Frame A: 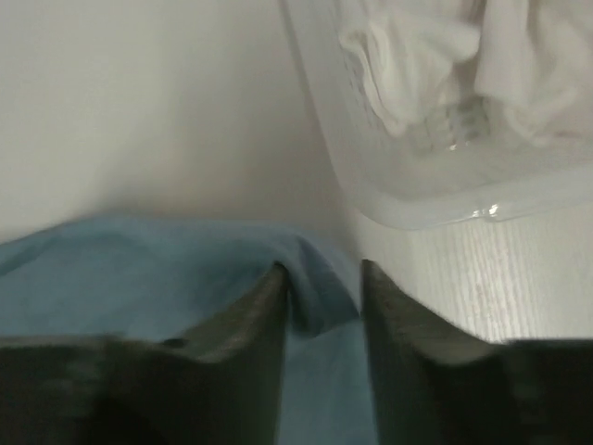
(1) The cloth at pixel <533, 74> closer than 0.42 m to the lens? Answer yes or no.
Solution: Yes
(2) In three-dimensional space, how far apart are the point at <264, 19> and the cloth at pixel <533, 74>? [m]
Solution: 0.199 m
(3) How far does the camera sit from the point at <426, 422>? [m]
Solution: 0.061 m
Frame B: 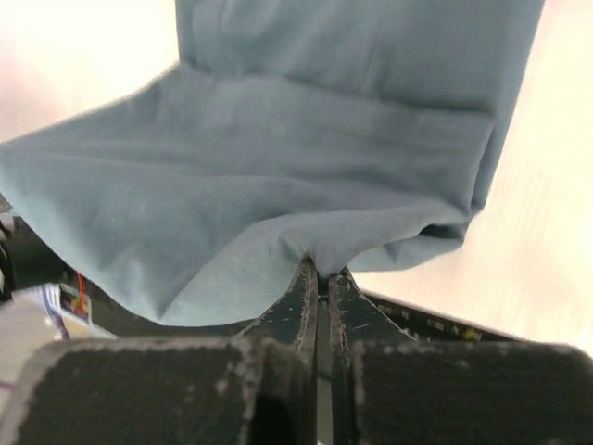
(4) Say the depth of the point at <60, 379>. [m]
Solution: 0.034 m
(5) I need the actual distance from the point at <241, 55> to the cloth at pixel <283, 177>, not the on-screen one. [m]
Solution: 0.115 m
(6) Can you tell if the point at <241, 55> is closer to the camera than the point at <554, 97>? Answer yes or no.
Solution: No
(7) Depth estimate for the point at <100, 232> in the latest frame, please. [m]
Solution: 0.196 m
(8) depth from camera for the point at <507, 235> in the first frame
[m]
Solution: 0.266 m
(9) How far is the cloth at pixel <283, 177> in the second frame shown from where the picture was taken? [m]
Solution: 0.253 m
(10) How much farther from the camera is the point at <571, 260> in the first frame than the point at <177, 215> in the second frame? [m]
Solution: 0.052 m
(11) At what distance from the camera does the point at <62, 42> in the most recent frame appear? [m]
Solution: 0.437 m
